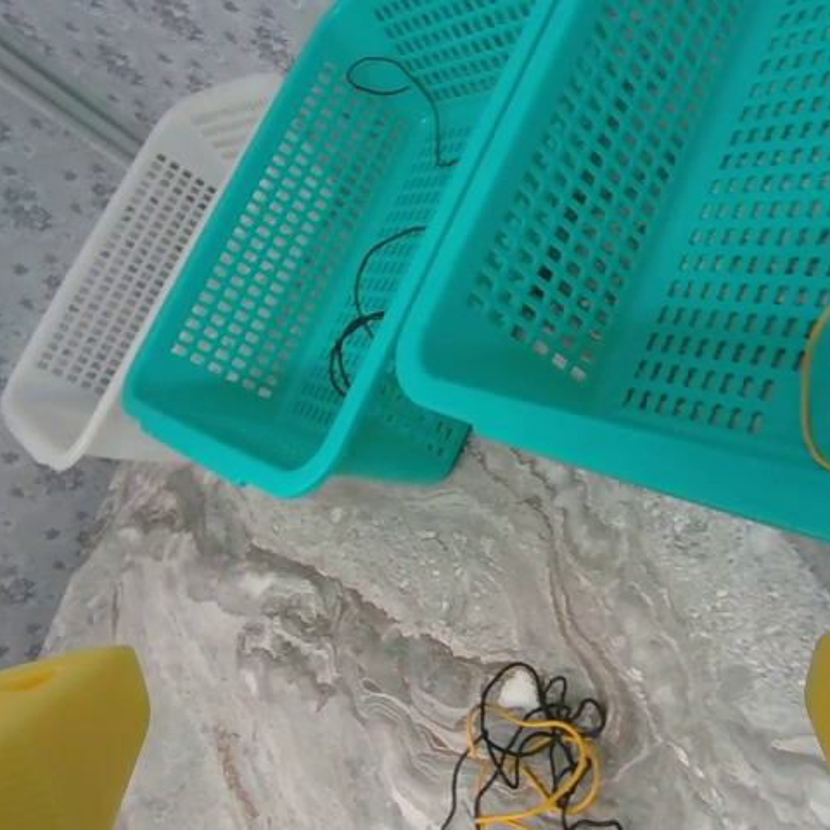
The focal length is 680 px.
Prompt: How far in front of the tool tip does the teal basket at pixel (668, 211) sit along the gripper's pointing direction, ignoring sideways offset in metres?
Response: 0.29 meters.

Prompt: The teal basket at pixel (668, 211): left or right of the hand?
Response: Right.

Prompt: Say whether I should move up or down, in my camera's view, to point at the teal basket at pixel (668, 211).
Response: Up.

